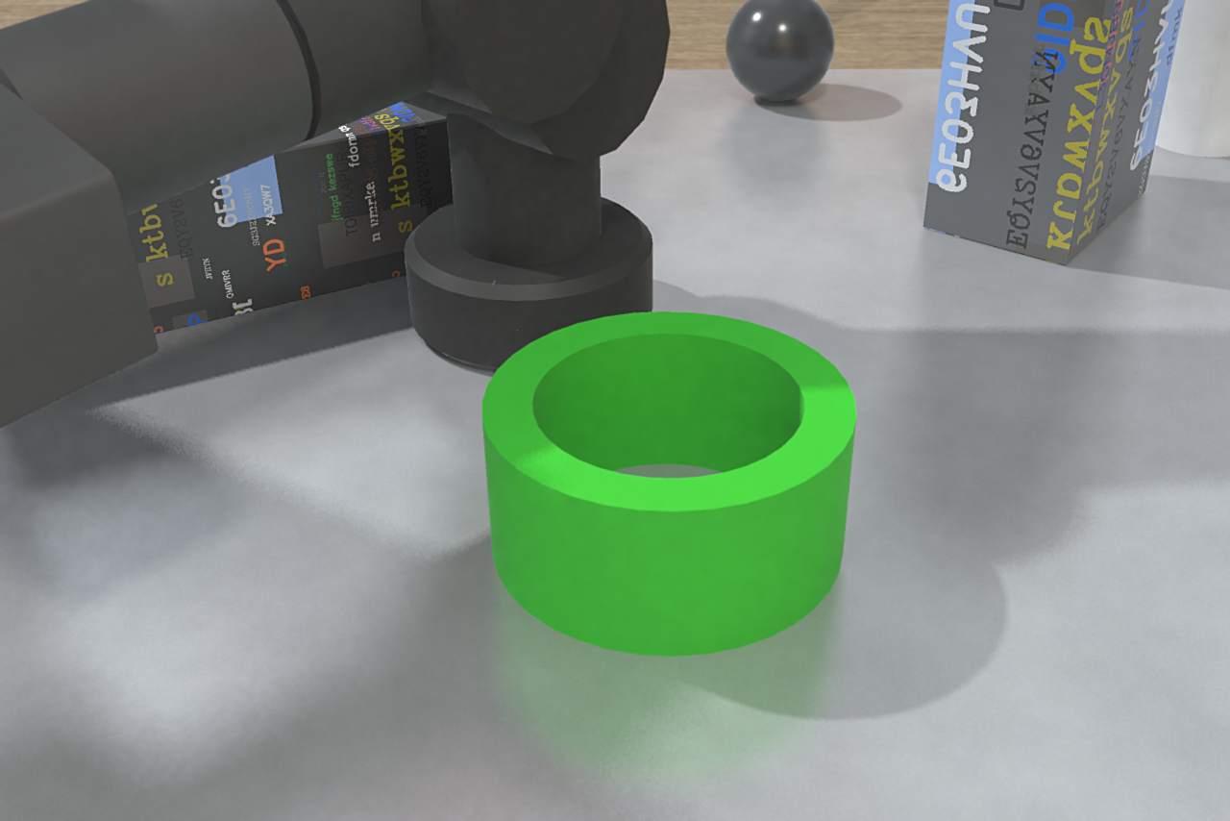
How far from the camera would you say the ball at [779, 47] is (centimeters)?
69
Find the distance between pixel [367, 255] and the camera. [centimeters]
54
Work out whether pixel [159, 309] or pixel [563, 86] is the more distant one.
pixel [159, 309]
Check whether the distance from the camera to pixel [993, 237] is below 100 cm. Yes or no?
yes
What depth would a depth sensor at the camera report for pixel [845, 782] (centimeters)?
33
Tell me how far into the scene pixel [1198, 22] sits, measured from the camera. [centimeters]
62
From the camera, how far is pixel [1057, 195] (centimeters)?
54
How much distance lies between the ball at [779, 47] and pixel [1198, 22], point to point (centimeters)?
19
